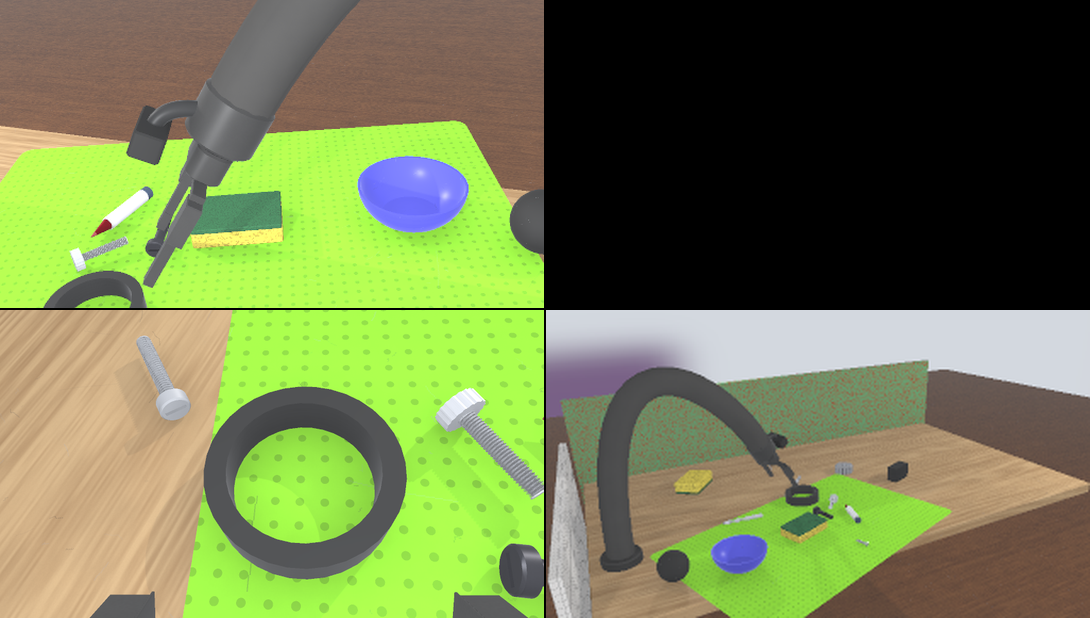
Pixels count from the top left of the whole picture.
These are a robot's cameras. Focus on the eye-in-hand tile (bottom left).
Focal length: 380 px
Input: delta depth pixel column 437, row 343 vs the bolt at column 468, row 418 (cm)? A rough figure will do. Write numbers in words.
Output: four centimetres
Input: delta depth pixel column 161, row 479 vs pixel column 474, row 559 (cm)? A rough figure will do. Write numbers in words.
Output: three centimetres
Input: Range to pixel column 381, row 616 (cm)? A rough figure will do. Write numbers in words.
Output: seventeen centimetres
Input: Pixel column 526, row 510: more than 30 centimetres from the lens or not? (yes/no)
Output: no
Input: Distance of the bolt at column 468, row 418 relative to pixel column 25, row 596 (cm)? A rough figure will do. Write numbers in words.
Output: twenty-five centimetres
